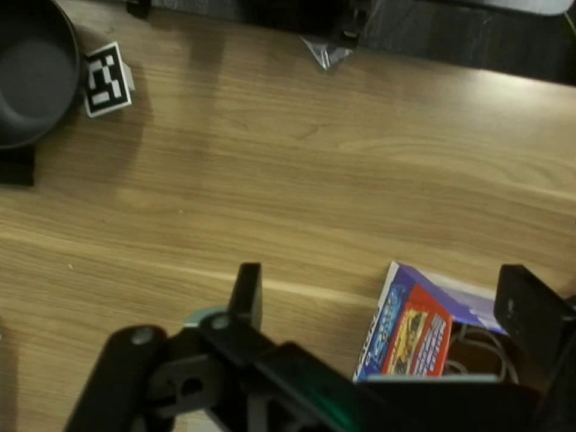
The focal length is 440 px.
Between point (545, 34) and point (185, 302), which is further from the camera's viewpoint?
point (545, 34)

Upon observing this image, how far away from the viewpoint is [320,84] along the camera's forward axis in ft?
1.673

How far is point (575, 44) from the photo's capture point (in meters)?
1.272

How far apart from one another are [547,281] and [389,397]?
52.8 centimetres

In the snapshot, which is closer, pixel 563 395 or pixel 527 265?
pixel 563 395

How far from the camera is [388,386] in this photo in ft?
0.310

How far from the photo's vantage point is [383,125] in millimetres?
512

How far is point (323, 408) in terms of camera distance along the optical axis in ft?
0.257

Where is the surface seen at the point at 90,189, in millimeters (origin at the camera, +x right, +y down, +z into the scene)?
(-238, -32, 535)

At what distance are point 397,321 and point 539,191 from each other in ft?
0.826

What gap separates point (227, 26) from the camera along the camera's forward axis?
1.665 ft

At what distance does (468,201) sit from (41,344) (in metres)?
0.554

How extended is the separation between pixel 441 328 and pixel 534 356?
0.607 ft

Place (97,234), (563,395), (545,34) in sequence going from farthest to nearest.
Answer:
(545,34), (97,234), (563,395)

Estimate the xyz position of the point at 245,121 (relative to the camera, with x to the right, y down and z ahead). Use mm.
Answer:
(-50, -111, 518)

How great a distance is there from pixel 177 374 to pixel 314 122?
0.436 meters

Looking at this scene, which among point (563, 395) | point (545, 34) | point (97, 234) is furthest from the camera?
point (545, 34)

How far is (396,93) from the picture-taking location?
0.507 m

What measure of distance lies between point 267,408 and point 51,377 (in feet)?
1.889

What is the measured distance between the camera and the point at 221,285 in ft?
1.777

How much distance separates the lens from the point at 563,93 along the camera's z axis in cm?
50.1

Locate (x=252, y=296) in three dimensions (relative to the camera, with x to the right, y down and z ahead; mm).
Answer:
(-11, 24, 131)
